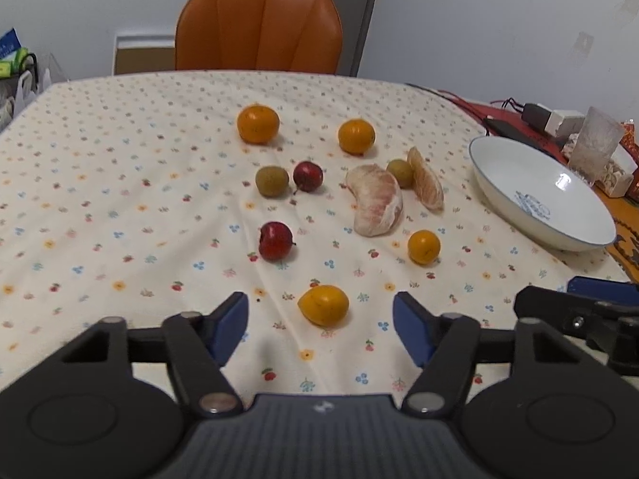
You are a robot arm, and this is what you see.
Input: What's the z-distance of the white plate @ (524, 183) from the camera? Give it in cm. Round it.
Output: 40 cm, roughly.
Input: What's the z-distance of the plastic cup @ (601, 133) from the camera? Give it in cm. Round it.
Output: 42 cm, roughly.
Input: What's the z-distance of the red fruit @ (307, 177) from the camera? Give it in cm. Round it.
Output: 30 cm, roughly.
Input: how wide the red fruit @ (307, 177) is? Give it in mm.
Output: That'd be about 26 mm.
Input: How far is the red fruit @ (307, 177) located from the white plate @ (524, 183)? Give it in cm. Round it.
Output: Approximately 29 cm.
